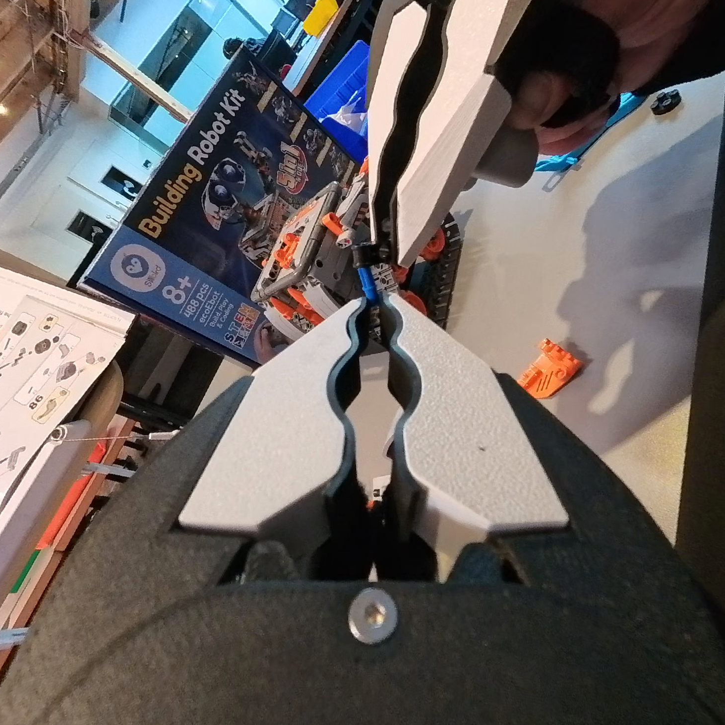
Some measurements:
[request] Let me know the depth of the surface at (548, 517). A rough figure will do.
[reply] ~6 cm
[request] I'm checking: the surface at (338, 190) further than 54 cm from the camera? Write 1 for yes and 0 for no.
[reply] 0
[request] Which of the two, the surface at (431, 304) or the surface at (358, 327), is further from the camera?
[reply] the surface at (431, 304)
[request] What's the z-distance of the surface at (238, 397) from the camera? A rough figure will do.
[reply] ~9 cm
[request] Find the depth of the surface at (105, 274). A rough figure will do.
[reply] ~37 cm
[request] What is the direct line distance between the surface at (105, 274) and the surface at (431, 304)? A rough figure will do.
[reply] ~30 cm
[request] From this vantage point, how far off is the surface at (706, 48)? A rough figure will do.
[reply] ~16 cm
